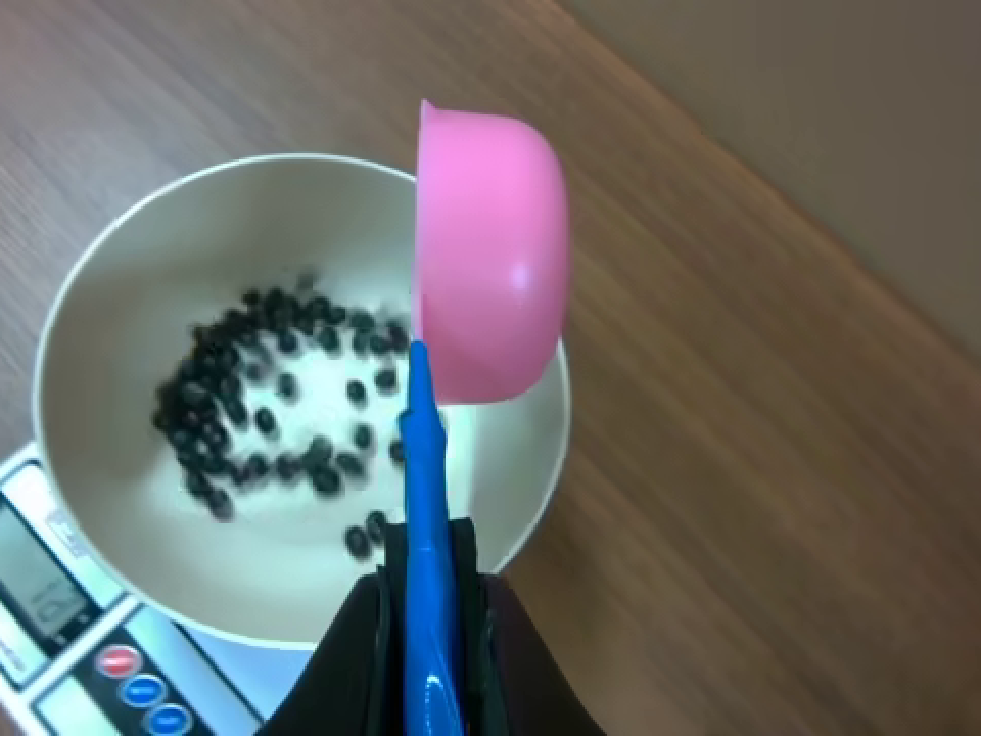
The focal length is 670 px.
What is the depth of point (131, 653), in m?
0.245
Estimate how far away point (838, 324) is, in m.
0.391
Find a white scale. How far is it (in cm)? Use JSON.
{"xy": [90, 667], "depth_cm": 24.2}
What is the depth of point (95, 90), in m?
0.357
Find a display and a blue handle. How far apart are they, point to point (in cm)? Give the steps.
Display: at (45, 593), depth ≈ 24.8 cm
Blue handle: at (436, 593), depth ≈ 7.7 cm
Gap in the image plane ≈ 15.9 cm
Depth gap = 24.8 − 7.7 = 17.1 cm
Straight-line distance = √(gap in the image plane² + depth gap²) = √(15.9² + 17.1²) = 23.3 cm
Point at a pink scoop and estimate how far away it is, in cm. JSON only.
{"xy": [491, 277], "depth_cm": 13.2}
